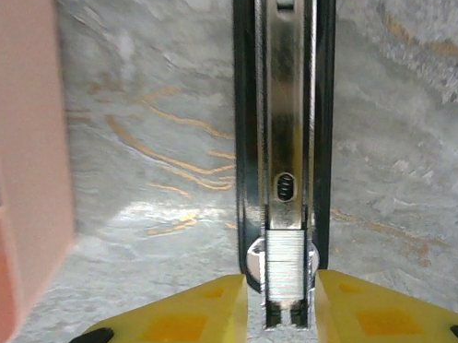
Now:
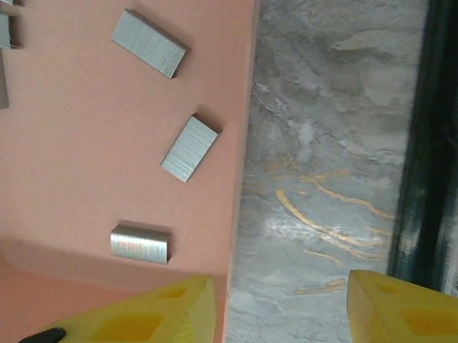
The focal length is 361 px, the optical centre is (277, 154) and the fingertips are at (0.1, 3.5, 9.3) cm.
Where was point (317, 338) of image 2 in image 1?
[179, 283]
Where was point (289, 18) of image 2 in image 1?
out of view
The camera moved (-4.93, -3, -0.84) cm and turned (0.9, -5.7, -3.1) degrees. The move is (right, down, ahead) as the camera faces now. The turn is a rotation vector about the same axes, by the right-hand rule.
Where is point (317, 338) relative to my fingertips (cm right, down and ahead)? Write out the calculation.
Match in image 1: (179, 283)
Lens distortion: small
Without the rotation = (179, 283) rotated by (-0.9, 5.7, 3.1) degrees = (209, 282)
Shift in x = 209 - 317 = -108 px
Pixels from centre = 209 - 277 = -68 px
Depth = (focal length * move right - pixels from centre * move ahead) / shift = (361 * (-4.93) - (-68) * (-0.84)) / (-108) = (-1779.73 - 57.12) / (-108) = -1836.85 / (-108) = 17.0 cm
Right of the camera = (x - centre x) * depth / focal length = (317 - 277) * 17.0 / 361 = 1.9 cm
Down from the camera = (y - centre y) * depth / focal length = (338 - 154) * 17.0 / 361 = 8.7 cm
Offset = (right, down, depth) - fingertips = (1.9, 8.7, 17.0) - (0.1, 3.5, 9.3) = (1.8, 5.2, 7.7) cm
Between the fingers? no
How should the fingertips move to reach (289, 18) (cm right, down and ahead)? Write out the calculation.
Match in image 1: out of view, so can't triangulate
Depth by eye ≈ 12.6 cm
Right of the camera = (x - centre x) * depth / focal length = (289 - 277) * 12.6 / 361 = 0.4 cm
Down from the camera = (y - centre y) * depth / focal length = (18 - 154) * 12.6 / 361 = -4.7 cm
Offset = (right, down, depth) - fingertips = (0.4, -4.7, 12.6) - (0.1, 3.5, 9.3) = (0.3, -8.2, 3.3) cm
Between the fingers? no
